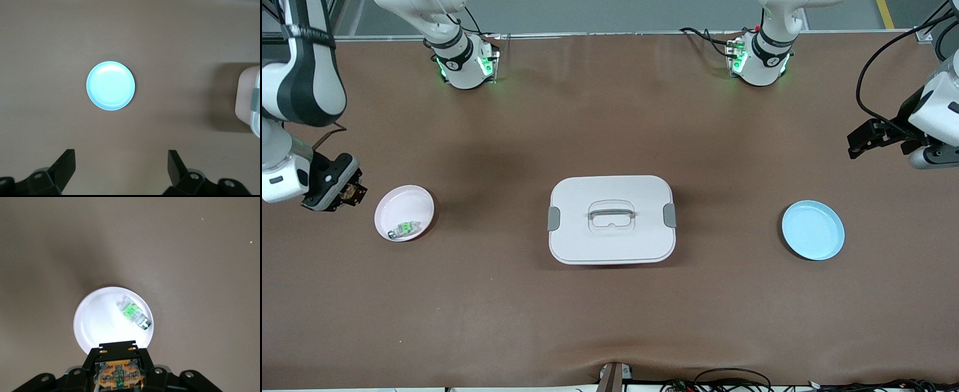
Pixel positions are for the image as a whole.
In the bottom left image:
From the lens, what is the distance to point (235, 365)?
1.414 feet

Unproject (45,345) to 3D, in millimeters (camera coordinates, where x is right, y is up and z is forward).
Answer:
(-207, -126, 417)

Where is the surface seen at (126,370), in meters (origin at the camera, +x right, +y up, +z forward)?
(-0.003, -0.057, 0.127)

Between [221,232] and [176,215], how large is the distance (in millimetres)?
113

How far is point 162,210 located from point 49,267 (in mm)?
290

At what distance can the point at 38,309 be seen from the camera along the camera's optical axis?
406mm

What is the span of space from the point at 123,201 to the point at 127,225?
54 mm

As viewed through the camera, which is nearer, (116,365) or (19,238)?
(116,365)

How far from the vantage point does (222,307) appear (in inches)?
16.26

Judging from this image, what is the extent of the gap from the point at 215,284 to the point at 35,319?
0.438 m

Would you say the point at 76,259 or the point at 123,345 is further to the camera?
the point at 76,259

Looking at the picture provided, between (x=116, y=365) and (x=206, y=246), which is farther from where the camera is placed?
(x=206, y=246)

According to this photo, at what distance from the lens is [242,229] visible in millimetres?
392

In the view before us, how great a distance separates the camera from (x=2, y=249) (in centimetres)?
38.8

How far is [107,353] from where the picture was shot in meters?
0.144

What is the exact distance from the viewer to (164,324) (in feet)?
1.366

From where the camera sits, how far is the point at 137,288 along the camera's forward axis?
405 millimetres

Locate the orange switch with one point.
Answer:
(119, 377)
